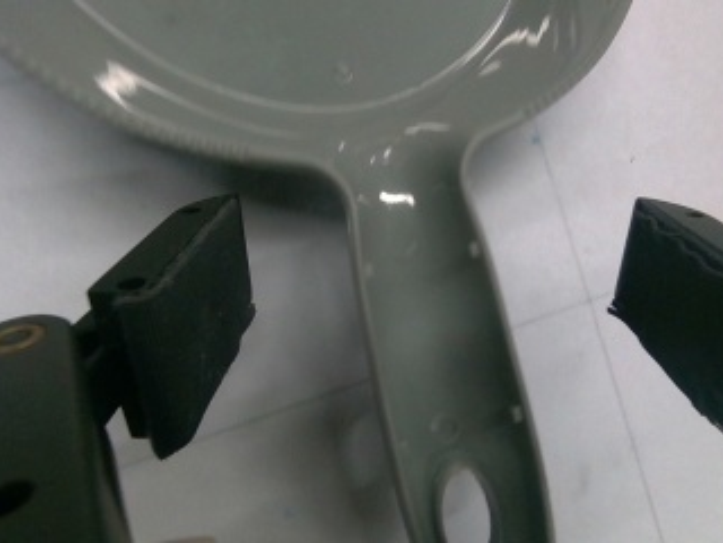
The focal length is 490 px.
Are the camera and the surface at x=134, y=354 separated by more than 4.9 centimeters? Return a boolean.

true

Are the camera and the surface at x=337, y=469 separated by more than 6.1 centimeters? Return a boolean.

true

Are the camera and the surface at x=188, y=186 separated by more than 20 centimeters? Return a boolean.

false

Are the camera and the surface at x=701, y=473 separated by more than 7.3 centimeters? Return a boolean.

true

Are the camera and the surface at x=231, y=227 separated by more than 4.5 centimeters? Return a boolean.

true

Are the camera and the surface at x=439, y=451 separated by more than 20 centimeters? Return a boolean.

false

